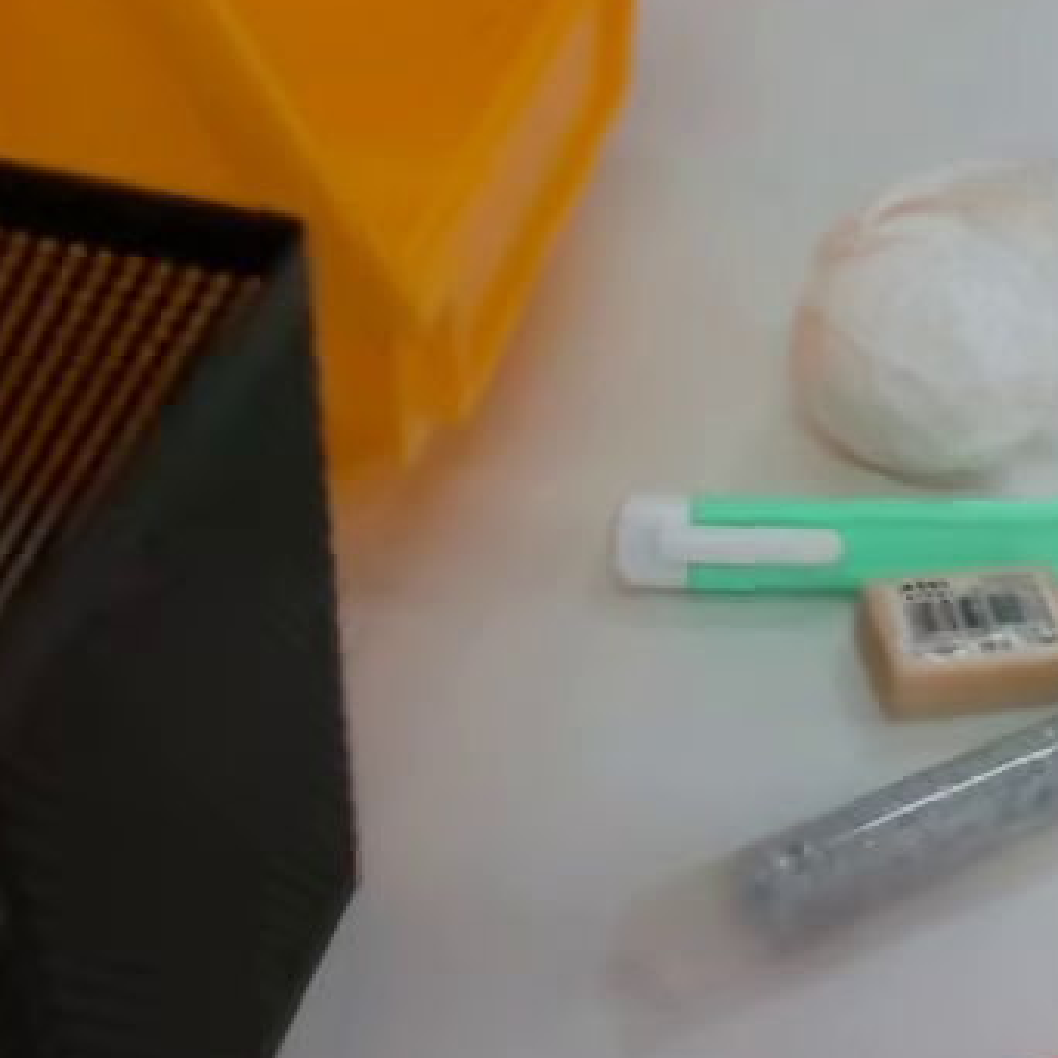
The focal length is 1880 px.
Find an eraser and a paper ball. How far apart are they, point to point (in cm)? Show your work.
Eraser: at (972, 645), depth ≈ 29.4 cm
Paper ball: at (948, 332), depth ≈ 31.3 cm
Difference across the image ≈ 5.1 cm
Depth difference = 31.3 − 29.4 = 1.9 cm
Straight-line distance = √(difference across the image² + depth difference²) = √(5.1² + 1.9²) = 5.4 cm
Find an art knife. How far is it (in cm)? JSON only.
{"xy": [997, 539], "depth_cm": 31.5}
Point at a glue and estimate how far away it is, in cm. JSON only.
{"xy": [1031, 781], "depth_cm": 27.6}
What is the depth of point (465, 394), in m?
0.30
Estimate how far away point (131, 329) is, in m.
0.21
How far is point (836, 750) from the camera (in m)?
0.29
